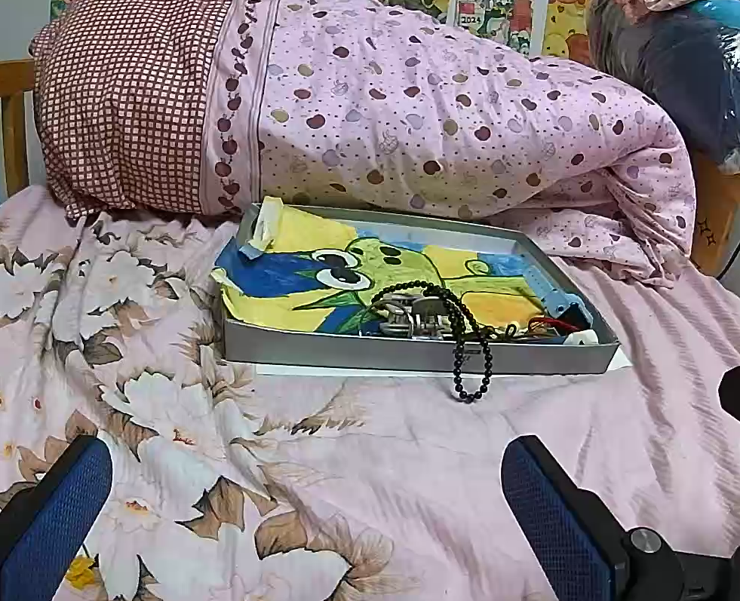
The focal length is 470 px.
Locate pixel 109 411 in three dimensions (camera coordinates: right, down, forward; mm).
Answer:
(-147, 64, 230)

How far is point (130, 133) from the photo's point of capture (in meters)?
0.442

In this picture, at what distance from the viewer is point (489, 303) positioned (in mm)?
467

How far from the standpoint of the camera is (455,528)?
0.740 ft

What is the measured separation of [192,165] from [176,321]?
0.218 meters

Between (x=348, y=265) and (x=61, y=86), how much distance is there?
0.411 metres

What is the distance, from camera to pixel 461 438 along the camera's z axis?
0.291 m

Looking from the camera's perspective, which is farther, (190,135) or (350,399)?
(190,135)

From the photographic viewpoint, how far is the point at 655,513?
0.795 feet

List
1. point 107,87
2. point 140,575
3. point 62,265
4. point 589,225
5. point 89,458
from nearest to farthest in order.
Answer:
point 89,458
point 140,575
point 62,265
point 107,87
point 589,225

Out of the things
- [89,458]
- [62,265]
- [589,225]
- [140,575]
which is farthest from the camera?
[589,225]

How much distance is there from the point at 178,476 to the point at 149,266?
0.280 metres

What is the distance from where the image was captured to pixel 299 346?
0.323 metres

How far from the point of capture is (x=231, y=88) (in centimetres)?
45.6

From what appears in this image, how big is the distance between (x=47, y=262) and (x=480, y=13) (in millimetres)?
1240

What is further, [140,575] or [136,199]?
[136,199]

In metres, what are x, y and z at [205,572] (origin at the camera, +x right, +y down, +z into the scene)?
(-0.071, 0.126, 0.176)

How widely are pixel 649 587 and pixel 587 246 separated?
1.973 feet

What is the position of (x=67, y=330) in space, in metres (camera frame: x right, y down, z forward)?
(-0.215, 0.021, 0.281)

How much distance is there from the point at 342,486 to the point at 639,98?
59.1cm

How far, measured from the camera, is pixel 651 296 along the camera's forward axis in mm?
519

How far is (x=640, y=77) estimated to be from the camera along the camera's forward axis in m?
0.663

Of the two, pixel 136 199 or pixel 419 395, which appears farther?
pixel 136 199
